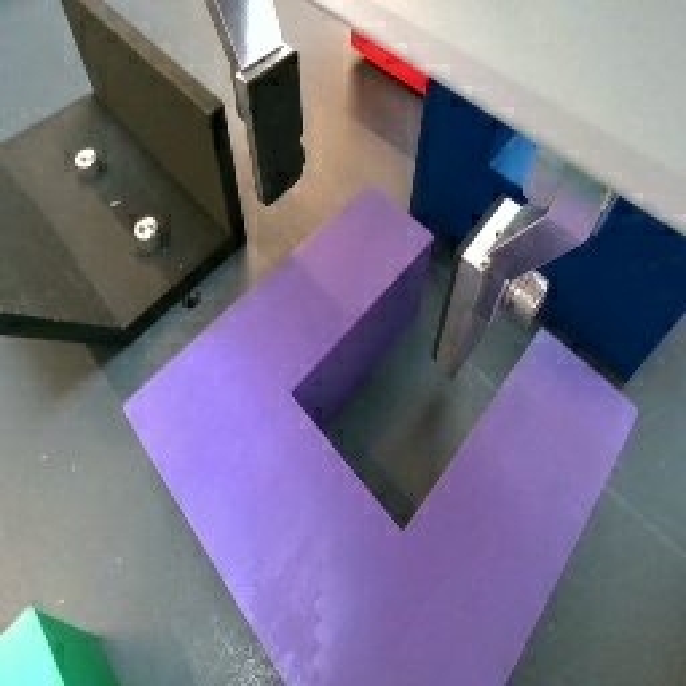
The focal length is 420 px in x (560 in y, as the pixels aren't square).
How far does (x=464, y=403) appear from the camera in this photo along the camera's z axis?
0.147 metres

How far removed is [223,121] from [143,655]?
12.6 centimetres

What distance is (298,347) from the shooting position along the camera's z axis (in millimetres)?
121

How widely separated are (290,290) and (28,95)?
209mm

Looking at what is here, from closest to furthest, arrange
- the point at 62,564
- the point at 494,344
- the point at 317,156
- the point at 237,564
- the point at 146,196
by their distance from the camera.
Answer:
the point at 237,564
the point at 62,564
the point at 494,344
the point at 146,196
the point at 317,156

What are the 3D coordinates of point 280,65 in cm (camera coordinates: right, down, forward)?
(-1.8, -6.6, 13.2)

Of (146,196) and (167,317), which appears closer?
(167,317)

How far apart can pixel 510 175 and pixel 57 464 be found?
173 millimetres

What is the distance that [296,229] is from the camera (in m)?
0.185

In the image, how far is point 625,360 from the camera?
0.147m

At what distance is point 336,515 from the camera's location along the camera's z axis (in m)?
0.099

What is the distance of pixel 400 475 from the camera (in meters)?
0.135

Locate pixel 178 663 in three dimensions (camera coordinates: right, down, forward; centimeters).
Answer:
(-4.2, 6.5, 11.2)

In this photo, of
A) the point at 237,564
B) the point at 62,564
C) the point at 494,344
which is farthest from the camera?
the point at 494,344

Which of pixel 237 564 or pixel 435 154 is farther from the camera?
pixel 435 154

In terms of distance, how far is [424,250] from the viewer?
14.0 cm

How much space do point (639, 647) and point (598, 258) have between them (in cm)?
8.7

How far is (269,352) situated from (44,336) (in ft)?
0.240

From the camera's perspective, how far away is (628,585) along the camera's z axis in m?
0.121

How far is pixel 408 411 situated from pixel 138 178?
0.144 meters

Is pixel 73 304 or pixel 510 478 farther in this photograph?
pixel 73 304

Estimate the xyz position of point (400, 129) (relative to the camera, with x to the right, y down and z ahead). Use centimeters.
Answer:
(3.4, -8.3, 21.8)

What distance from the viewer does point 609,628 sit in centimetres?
11.6
